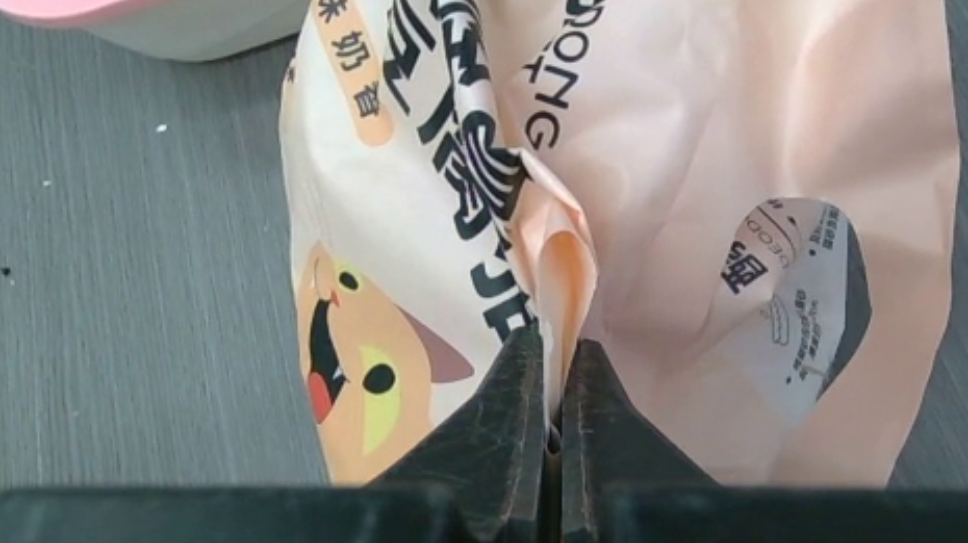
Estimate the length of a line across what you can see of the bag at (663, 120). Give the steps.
Actual span ~ 14.8 cm
Opposite edges: (282, 119), (954, 122)
Span in pixels = sqrt((954 - 282)**2 + (122 - 119)**2) = 672 px
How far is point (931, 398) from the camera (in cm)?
28.6
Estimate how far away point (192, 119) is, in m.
0.382
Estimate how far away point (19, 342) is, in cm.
36.2
